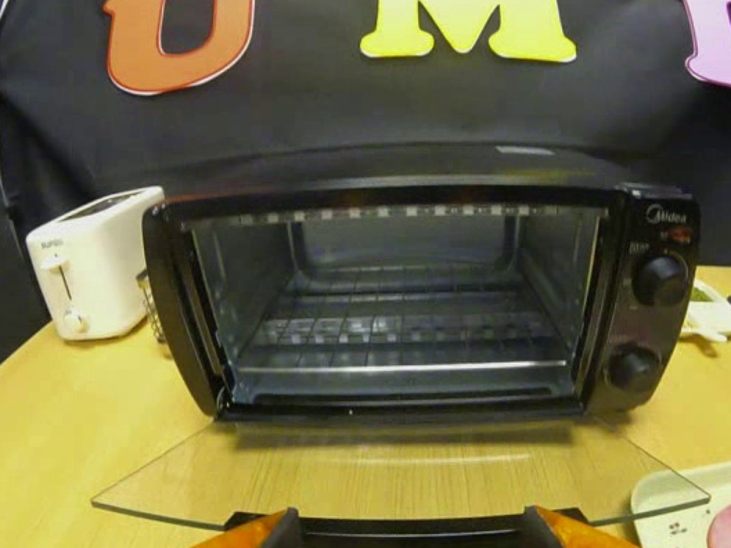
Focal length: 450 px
[request] Do you have the white toaster in sight? Write 1 for yes and 0 for no.
[reply] 1
[request] From the camera, how far is the electric oven at (428, 291)? Roughly is fine.
[reply] The camera is 412mm from the electric oven at (428, 291).
